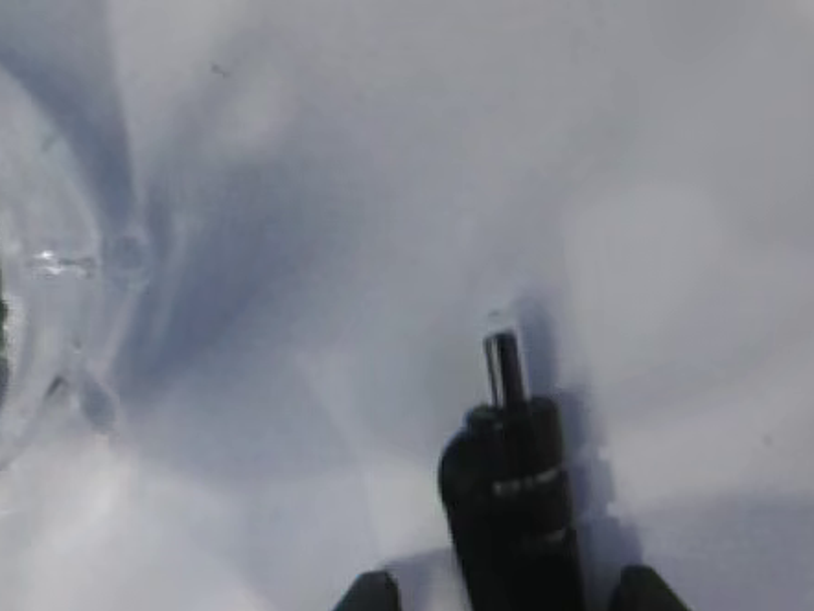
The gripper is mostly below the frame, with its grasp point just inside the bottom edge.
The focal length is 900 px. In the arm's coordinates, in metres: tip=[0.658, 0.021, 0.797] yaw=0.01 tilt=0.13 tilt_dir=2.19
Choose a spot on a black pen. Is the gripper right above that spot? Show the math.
Black pen: at (522, 536)
Spot straight below the gripper: (498, 596)
Error right in the picture: about 0.003 m
Error up in the picture: about 0.012 m
Picture right, in the arm's axes = (cos(yaw), sin(yaw)) = (cos(0.01), sin(0.01)) = (1.000, 0.010)
Picture up, in the arm's axes = (-sin(yaw), cos(yaw)) = (-0.010, 1.000)
Move = error right * picture right + error up * picture up = 0.003 * (1.000, 0.010) + 0.012 * (-0.010, 1.000) = (0.003, 0.012) m
New position = tip + move = (0.658, 0.021) + (0.003, 0.012) = (0.661, 0.033) m
Distance to move = sqrt(0.003^2 + 0.012^2) = 0.012 m
Lined up (within 0.02 m)? 0.012 < 0.02, so yes
